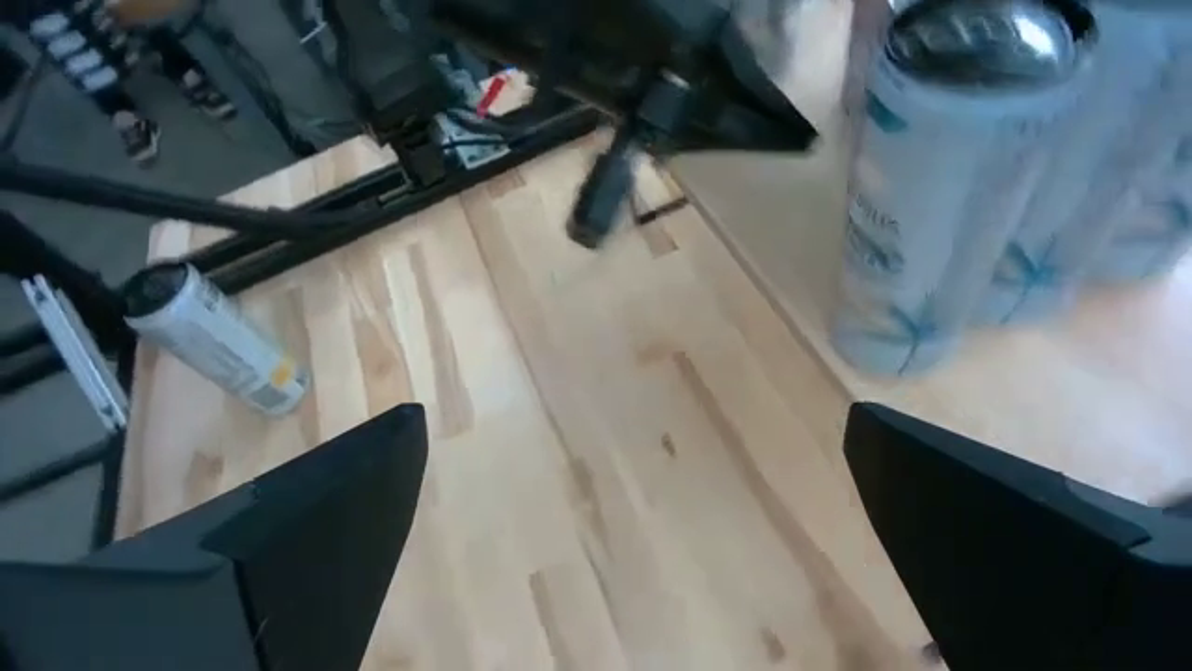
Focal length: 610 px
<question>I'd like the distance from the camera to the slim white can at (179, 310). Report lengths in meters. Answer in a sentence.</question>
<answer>It's roughly 0.42 m from the lens.</answer>
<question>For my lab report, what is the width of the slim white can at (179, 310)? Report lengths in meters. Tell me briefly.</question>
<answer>0.05 m, roughly.</answer>
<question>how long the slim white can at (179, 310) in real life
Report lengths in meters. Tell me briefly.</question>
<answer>Best guess, 0.15 m.</answer>
